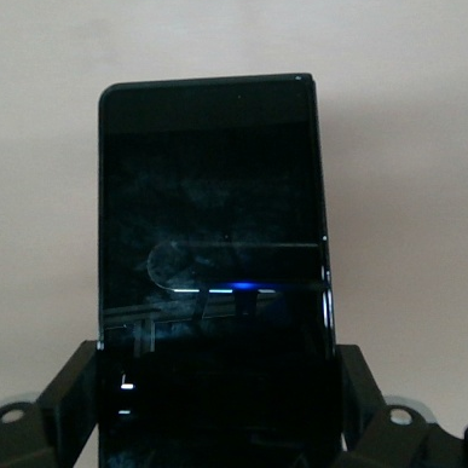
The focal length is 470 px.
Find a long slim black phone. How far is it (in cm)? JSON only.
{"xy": [213, 232], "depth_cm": 13.6}
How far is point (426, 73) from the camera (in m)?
0.279
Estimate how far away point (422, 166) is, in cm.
29.4
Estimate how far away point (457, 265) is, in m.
0.309
